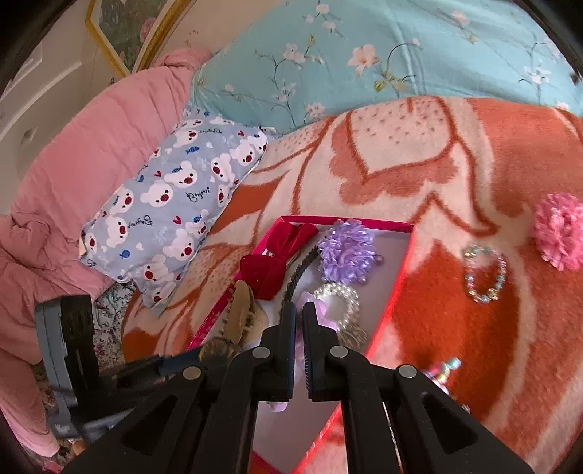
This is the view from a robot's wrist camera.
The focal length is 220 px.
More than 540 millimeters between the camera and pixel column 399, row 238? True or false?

False

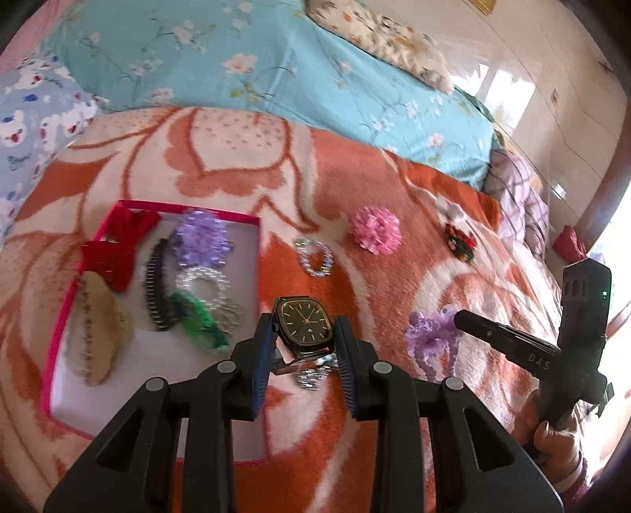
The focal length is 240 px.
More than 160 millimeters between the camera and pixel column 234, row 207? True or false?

True

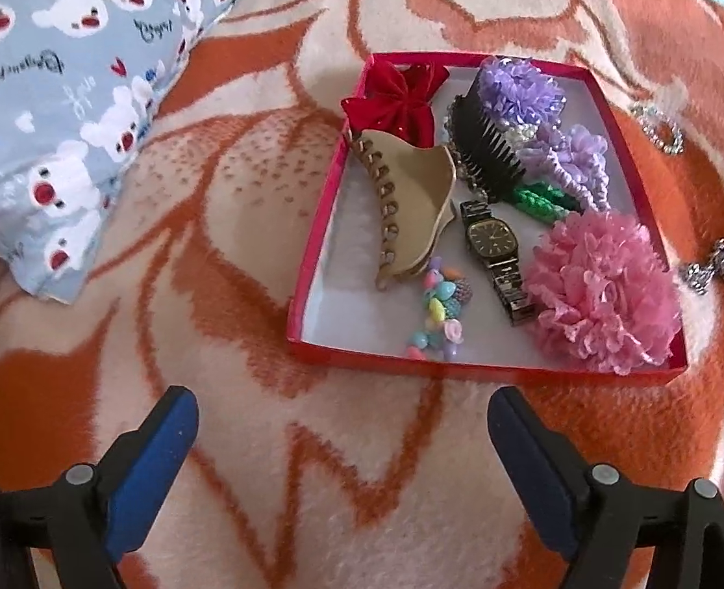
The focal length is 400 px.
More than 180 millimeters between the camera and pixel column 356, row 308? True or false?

True

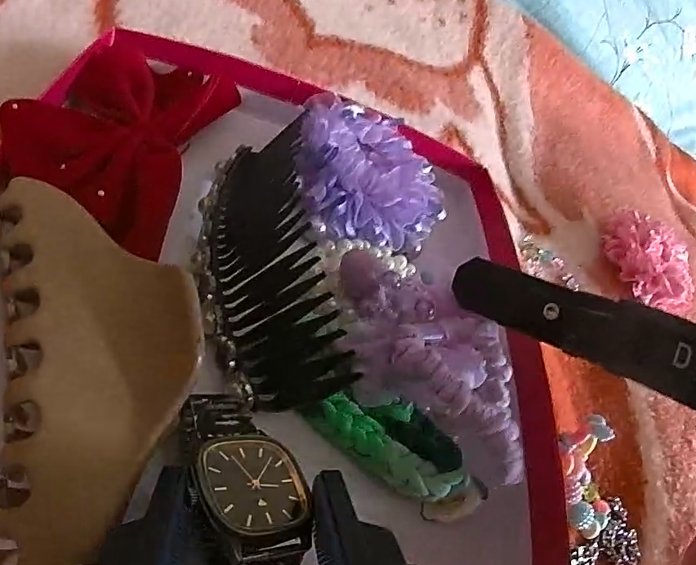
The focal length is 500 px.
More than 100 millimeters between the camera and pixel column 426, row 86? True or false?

True

